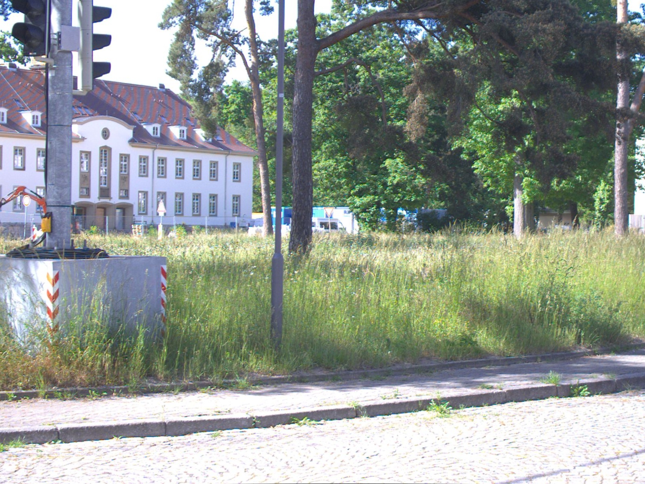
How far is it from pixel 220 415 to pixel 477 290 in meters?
5.72

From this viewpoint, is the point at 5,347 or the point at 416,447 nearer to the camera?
the point at 416,447

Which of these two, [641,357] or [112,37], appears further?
[641,357]

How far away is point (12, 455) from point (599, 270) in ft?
32.2

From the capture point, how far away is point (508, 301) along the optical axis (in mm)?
15852

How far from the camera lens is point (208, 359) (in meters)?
12.3

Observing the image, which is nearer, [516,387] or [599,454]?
[599,454]

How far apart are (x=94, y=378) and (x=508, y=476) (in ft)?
14.6

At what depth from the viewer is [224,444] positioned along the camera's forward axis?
976cm

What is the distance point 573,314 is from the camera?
1587 centimetres

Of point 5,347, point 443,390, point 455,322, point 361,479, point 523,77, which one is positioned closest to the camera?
point 361,479

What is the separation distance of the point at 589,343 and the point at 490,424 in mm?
5134

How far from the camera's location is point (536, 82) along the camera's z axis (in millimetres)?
23299

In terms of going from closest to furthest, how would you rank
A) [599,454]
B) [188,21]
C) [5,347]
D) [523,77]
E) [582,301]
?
[599,454], [5,347], [582,301], [523,77], [188,21]

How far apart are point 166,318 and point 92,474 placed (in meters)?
4.12

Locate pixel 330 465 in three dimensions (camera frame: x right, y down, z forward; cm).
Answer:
(5, 141, 874)

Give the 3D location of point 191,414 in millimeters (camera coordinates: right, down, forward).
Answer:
(-1002, 1316, 10605)

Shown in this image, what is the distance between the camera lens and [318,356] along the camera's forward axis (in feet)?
42.6

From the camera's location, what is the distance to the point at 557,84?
87.0 ft

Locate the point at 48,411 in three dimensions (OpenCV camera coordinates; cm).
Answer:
(-214, 131, 1080)

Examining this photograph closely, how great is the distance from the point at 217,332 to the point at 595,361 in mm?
4492

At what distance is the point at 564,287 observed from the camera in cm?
1605

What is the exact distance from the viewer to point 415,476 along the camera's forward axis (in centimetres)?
830
